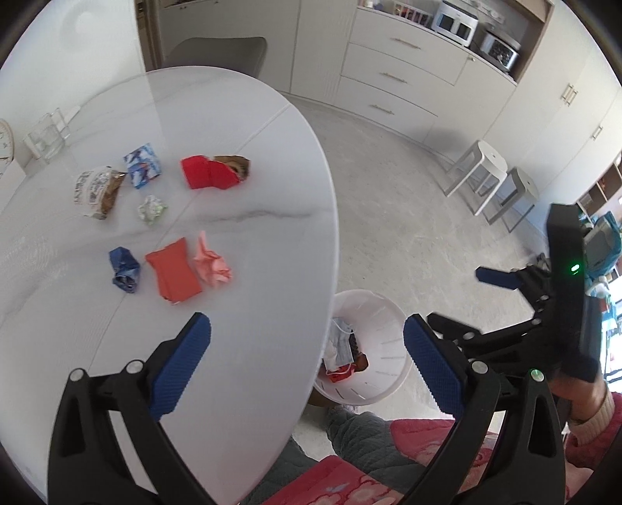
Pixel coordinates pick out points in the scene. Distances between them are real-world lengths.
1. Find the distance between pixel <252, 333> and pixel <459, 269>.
About 134.2 centimeters, straight-line.
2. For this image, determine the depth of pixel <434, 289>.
Roughly 110.8 centimeters from the viewpoint.
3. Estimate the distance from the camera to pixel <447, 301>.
Depth: 108.9 centimeters.
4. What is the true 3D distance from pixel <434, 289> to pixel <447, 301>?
I'd say 10.2 centimeters.
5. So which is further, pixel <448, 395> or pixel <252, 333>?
Pixel <252, 333>.
